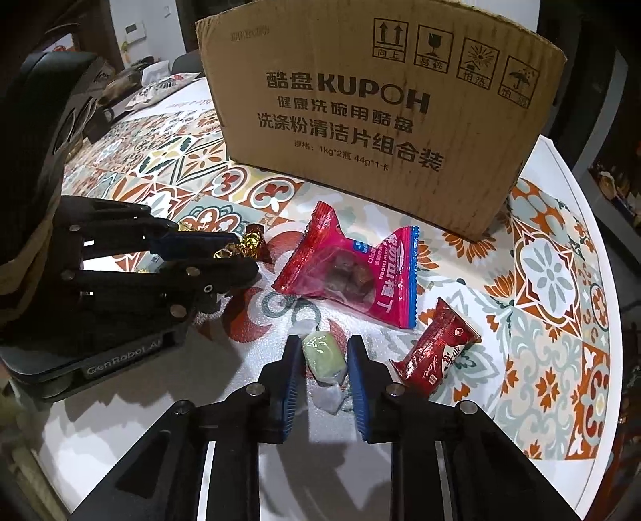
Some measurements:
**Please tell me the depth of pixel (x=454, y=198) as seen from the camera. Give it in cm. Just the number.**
13.6

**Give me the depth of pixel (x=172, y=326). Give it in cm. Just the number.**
7.7

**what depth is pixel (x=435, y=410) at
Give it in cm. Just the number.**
6.8

